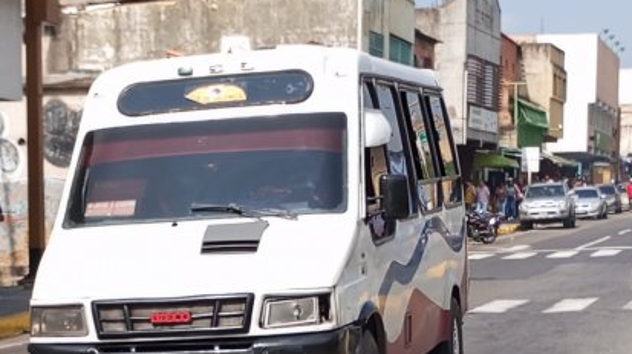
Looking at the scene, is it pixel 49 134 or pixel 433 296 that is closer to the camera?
pixel 433 296

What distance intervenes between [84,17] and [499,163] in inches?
968

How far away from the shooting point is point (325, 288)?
6.98 meters

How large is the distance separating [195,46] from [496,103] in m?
22.9

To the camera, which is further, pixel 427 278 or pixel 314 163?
pixel 427 278

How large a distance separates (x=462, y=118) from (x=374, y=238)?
4659 centimetres

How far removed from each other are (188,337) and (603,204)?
179 feet

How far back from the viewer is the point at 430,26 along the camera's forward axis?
2230 inches

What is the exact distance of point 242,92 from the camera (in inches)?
326

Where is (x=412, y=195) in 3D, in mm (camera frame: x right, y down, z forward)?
(695, 133, 9175)

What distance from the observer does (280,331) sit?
689 cm

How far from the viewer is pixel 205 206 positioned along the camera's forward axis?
7.78 m

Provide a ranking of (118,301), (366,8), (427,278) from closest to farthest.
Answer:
1. (118,301)
2. (427,278)
3. (366,8)

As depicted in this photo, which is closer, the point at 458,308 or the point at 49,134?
the point at 458,308

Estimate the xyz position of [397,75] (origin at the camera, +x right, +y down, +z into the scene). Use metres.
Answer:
(0.60, -0.75, 9.42)

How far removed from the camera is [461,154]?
2290 inches

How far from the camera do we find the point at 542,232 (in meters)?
46.7

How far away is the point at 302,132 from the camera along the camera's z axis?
8103 millimetres

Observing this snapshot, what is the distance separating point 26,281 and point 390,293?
1475 cm

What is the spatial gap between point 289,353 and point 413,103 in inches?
139

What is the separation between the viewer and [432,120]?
1044 cm

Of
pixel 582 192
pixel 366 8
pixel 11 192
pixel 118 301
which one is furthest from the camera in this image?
pixel 582 192

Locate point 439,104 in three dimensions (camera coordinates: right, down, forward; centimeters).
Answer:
(106, -62, 1097)
